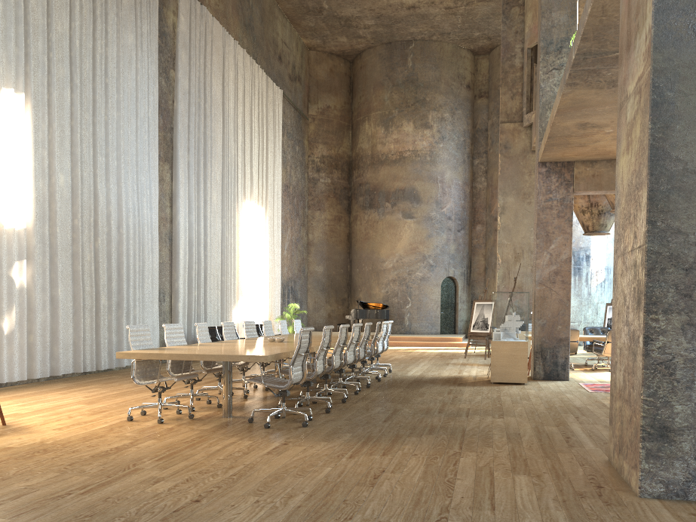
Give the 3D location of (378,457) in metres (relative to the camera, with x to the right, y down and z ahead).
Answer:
(0.25, 1.60, 5.26)

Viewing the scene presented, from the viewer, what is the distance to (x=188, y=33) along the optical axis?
1625 cm

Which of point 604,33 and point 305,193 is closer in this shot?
point 604,33

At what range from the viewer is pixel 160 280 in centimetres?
1486

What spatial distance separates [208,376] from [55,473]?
23.4 feet

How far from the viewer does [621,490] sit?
14.1 feet

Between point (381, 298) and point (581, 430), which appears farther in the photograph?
point (381, 298)

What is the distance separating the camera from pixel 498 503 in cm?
398

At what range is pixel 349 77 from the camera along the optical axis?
28602 millimetres

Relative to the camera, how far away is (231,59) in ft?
61.9

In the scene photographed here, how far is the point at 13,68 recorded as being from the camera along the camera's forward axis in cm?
1028

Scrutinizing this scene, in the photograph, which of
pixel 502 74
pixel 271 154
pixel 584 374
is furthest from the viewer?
pixel 271 154

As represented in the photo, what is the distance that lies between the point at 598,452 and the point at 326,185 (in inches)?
889

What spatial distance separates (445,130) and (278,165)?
7.28 metres

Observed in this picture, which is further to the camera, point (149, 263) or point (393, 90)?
point (393, 90)

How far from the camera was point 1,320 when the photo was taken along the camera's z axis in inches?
383

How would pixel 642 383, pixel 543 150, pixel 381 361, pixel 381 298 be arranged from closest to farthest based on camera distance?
pixel 642 383, pixel 543 150, pixel 381 361, pixel 381 298

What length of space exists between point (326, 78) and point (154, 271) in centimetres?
1576

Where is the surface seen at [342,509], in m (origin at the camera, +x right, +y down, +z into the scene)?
(-0.03, 1.48, 3.83)

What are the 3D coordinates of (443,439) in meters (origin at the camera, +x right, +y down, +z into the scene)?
(0.89, 1.66, 6.05)

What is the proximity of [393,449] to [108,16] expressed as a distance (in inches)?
421

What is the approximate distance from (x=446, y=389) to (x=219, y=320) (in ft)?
29.5

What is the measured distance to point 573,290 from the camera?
24.5 meters
